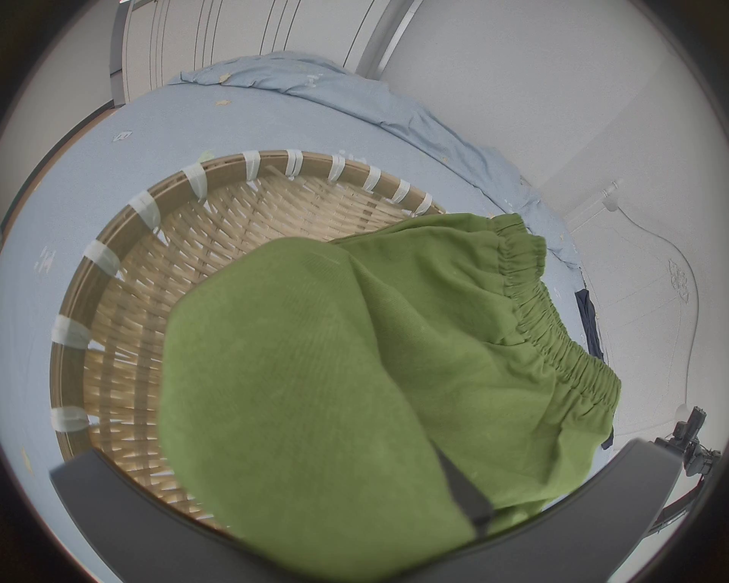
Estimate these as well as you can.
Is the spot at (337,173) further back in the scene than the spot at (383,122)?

No

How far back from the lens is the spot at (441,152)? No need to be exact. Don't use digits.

Sixteen inches

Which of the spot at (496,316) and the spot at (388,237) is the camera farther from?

The spot at (388,237)

